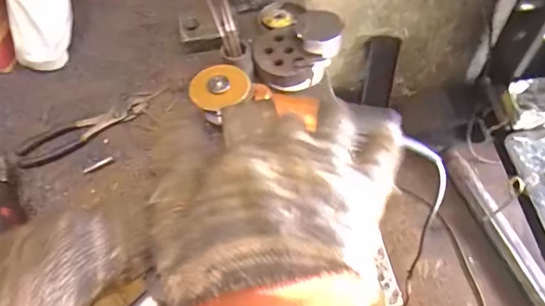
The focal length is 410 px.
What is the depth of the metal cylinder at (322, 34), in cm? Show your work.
Edges: (294, 27), (344, 26)
True span parallel to the image plane ≈ 7.6 cm
Span in the image = √((344 − 294)² + (27 − 26)²) = 50 px
Depth = focal length × true span ÷ span in the image = 410 × 7.6 ÷ 50 = 62.3 cm
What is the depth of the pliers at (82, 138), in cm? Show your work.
Edges: (17, 163), (148, 104)
True span parallel to the image plane ≈ 22.4 cm
Span in the image = √((148 − 17)² + (163 − 104)²) = 144 px
Depth = focal length × true span ÷ span in the image = 410 × 22.4 ÷ 144 = 63.8 cm
